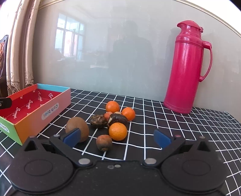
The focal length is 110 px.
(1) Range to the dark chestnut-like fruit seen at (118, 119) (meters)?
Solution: 0.251
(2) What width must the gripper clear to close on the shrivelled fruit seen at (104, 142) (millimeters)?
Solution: 30
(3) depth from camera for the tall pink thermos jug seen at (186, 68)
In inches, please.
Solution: 13.7
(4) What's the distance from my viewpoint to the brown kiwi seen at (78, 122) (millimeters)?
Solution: 208
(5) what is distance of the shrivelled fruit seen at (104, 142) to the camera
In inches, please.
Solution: 7.7
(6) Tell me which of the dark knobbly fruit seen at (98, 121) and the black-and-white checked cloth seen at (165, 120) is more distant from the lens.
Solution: black-and-white checked cloth
